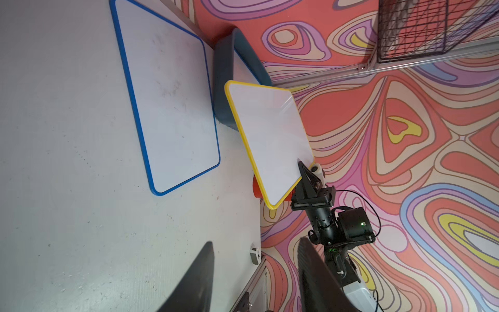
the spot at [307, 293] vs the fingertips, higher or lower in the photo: lower
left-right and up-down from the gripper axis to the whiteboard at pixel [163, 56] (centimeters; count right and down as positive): (-16, -9)
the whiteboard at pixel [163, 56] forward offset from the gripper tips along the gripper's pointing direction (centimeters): 31
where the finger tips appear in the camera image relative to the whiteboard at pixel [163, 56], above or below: below
